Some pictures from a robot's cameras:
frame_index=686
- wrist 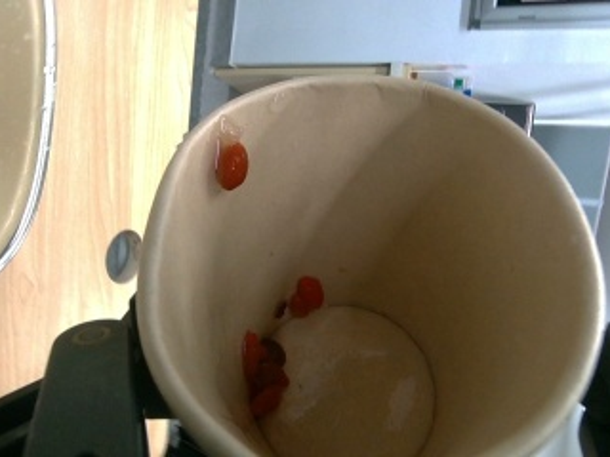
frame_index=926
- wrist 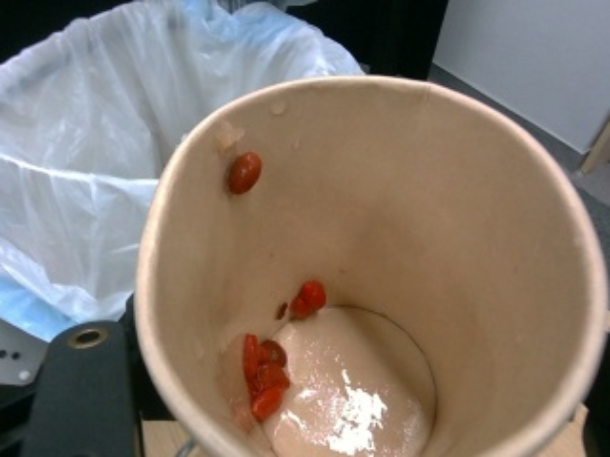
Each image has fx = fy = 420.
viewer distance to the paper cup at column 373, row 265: 157 millimetres.
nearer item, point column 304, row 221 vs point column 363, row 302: Point column 304, row 221.
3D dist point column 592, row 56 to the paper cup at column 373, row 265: 1478 millimetres.
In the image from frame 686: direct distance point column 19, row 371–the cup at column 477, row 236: 323 millimetres.
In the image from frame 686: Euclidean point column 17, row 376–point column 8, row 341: 28 millimetres.
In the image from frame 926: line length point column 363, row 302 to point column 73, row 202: 140 millimetres.
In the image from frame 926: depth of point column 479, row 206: 97 millimetres.
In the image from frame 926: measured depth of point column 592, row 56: 1242 millimetres.
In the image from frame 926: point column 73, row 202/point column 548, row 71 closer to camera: Point column 73, row 202.
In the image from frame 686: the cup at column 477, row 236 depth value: 97 millimetres.
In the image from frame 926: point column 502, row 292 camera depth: 94 millimetres.
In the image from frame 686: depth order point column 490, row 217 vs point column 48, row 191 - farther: Point column 48, row 191.
